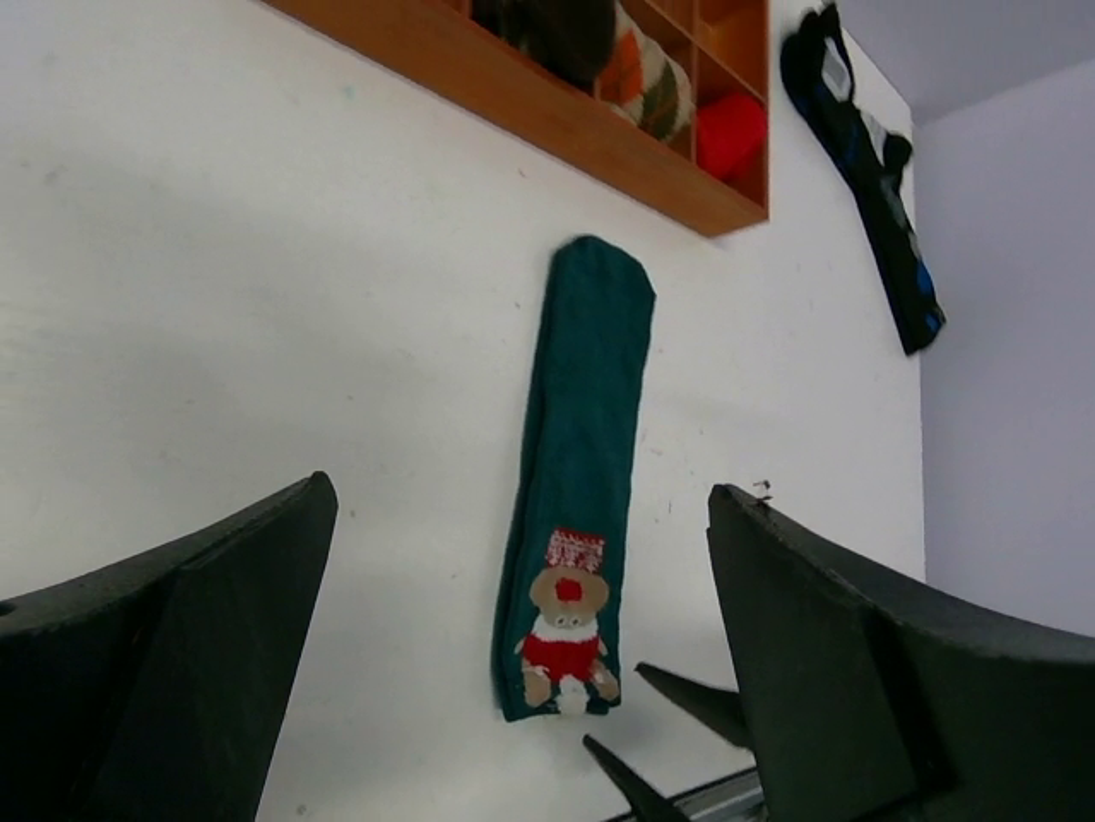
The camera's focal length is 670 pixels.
depth of the sock at pixel x=556, y=617 ... 0.349 metres
the sock at pixel x=556, y=617 major axis length ... 0.255 metres
the fabric at pixel x=644, y=84 distance to camera ... 0.370 metres
est. distance the sock at pixel x=556, y=617 to the fabric at pixel x=644, y=84 ... 0.294 metres
